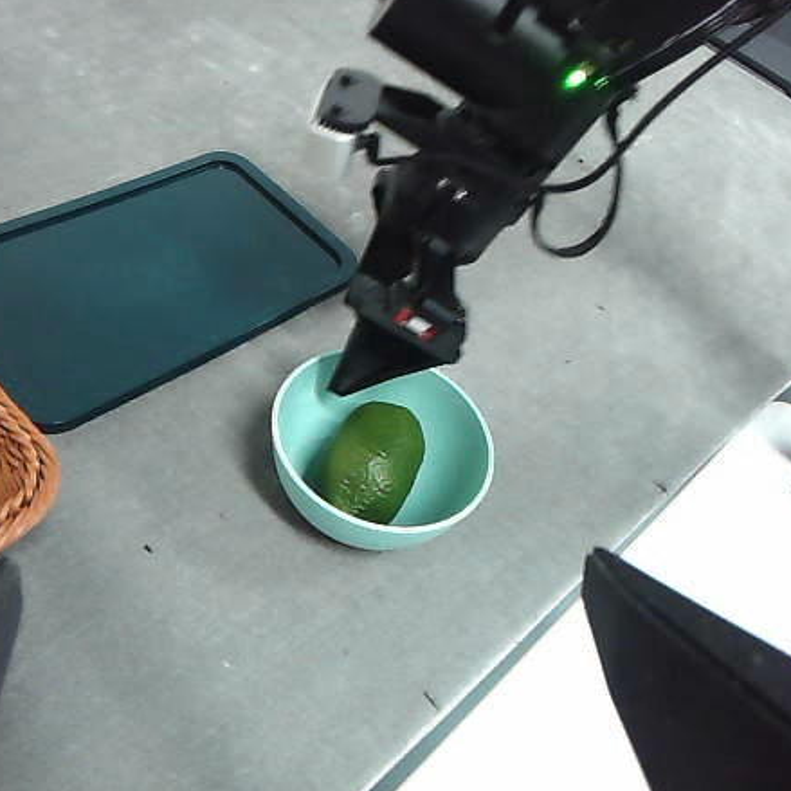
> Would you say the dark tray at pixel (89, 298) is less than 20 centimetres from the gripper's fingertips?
no
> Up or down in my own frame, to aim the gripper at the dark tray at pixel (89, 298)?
down
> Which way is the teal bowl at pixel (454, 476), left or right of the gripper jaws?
right
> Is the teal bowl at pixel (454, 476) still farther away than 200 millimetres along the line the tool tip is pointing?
yes
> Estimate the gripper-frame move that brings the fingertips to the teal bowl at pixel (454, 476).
right by 8.1 centimetres, down by 13.5 centimetres, forward by 29.5 centimetres
